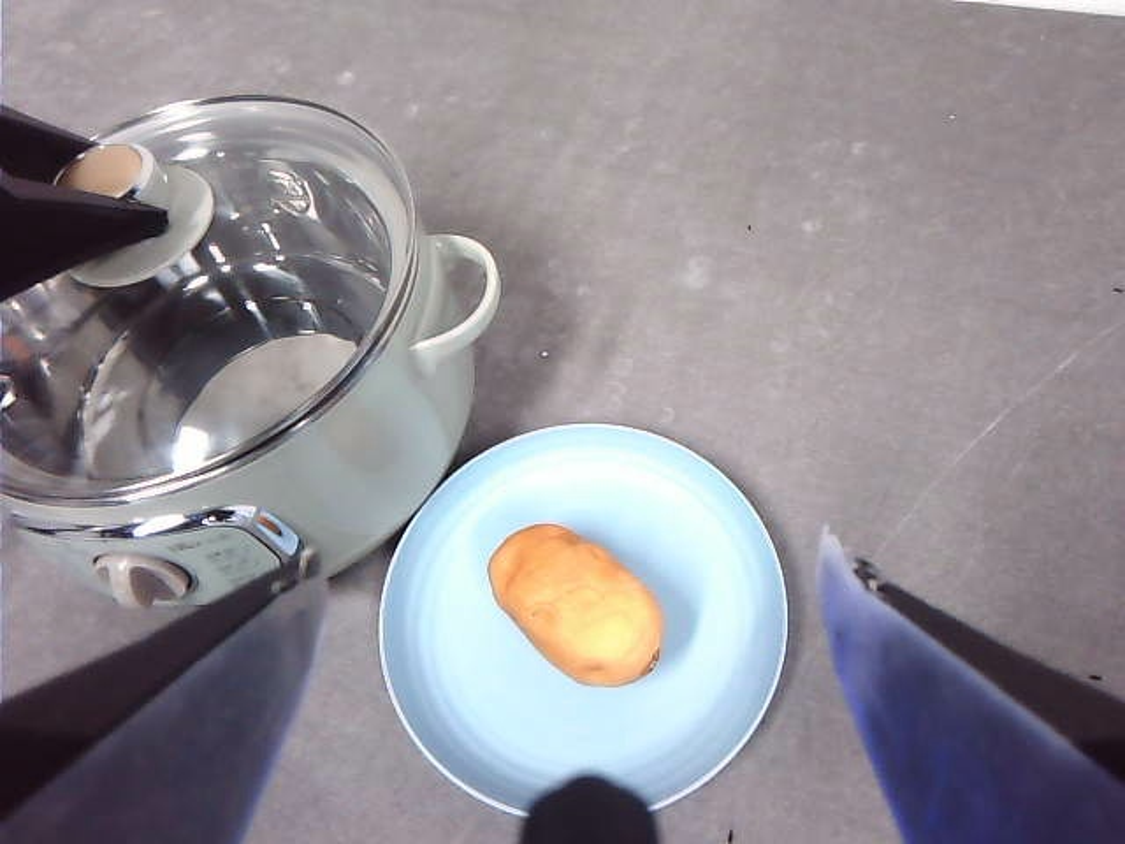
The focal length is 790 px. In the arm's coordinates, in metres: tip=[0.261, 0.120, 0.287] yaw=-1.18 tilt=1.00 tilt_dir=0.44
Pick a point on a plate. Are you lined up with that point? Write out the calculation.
Plate: at (704, 530)
Where the gripper would land if lowered straight down: (615, 834)
Gap right in the picture ~ 0.050 m
Gap up in the picture ~ 0.140 m
Picture right, in the arm's axes = (cos(yaw), sin(yaw)) = (cos(-1.18), sin(-1.18)) = (0.381, -0.925)
Picture up, in the arm's axes = (-sin(yaw), cos(yaw)) = (0.925, 0.381)
Move = gap right * picture right + gap up * picture up = 0.050 * (0.381, -0.925) + 0.140 * (0.925, 0.381) = (0.149, 0.007) m
New position = tip + move = (0.261, 0.120) + (0.149, 0.007) = (0.410, 0.127) m
Distance to move = sqrt(0.149**2 + 0.007**2) = 0.149 m
Lined up (within 0.02 m)? 0.149 >= 0.02, so no
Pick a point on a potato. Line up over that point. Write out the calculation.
Potato: at (575, 603)
Where the gripper would land if lowered straight down: (615, 834)
Gap right in the picture ~ -0.015 m
Gap up in the picture ~ 0.083 m
Picture right, in the arm's axes = (cos(yaw), sin(yaw)) = (cos(-1.18), sin(-1.18)) = (0.381, -0.925)
Picture up, in the arm's axes = (-sin(yaw), cos(yaw)) = (0.925, 0.381)
Move = gap right * picture right + gap up * picture up = -0.015 * (0.381, -0.925) + 0.083 * (0.925, 0.381) = (0.071, 0.045) m
New position = tip + move = (0.261, 0.120) + (0.071, 0.045) = (0.332, 0.165) m
Distance to move = sqrt(0.071**2 + 0.045**2) = 0.084 m
Lined up to begin with (within 0.02 m)? 0.084 >= 0.02, so no
